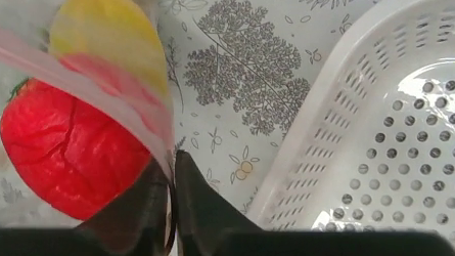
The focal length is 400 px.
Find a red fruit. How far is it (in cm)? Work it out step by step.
Position in the image: (78, 160)
Edges: (35, 192), (96, 108)
Size in the image = √((96 − 35)² + (192 − 108)²) = 104 px
Physical size ≈ 4.1 cm
Distance from the camera = focal length × physical size ÷ size in the image = 400 × 4.1 ÷ 104 = 15.8 cm
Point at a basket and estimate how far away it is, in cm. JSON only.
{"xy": [392, 145], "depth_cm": 26.3}
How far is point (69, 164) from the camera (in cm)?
15.2
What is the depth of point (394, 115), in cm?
26.3
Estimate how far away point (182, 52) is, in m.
0.34
